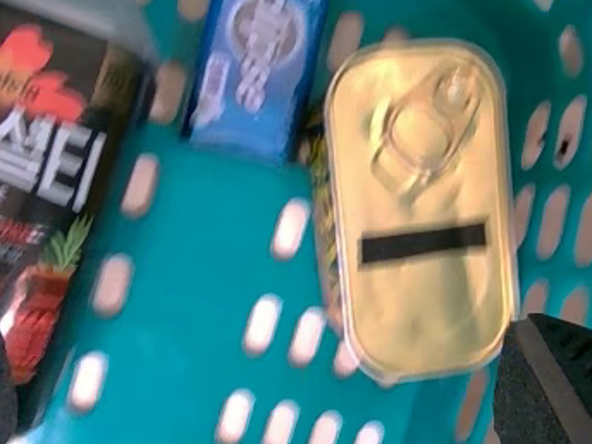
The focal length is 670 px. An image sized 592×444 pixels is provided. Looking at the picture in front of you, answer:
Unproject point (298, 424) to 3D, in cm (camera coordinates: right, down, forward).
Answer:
(0.1, 7.7, 25.2)

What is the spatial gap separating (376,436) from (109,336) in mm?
109

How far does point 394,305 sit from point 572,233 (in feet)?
0.190

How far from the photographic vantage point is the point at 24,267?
0.174 m

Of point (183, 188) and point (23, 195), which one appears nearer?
point (23, 195)

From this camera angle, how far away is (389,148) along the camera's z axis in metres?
0.206

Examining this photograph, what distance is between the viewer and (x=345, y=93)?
0.664 ft

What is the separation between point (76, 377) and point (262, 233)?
8.5 cm

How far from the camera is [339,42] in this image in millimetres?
246

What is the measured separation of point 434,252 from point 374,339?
3.3cm

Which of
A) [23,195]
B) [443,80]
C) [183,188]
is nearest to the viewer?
[23,195]

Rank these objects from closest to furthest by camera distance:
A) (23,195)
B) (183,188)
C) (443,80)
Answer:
1. (23,195)
2. (443,80)
3. (183,188)

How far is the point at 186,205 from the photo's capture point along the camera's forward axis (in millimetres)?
241

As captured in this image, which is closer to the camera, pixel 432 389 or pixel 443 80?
pixel 443 80

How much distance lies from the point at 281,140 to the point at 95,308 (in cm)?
8.8

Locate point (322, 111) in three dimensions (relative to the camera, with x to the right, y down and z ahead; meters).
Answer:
(0.008, -0.033, 0.206)

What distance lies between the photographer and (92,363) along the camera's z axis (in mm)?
238

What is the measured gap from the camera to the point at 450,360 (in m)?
0.209

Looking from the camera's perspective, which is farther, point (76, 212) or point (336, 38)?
point (336, 38)

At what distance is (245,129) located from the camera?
0.719ft

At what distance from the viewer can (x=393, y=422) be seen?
10.16 inches

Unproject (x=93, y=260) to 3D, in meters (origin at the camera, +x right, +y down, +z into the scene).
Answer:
(-0.070, 0.014, 0.234)

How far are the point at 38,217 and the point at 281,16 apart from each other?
0.101 metres
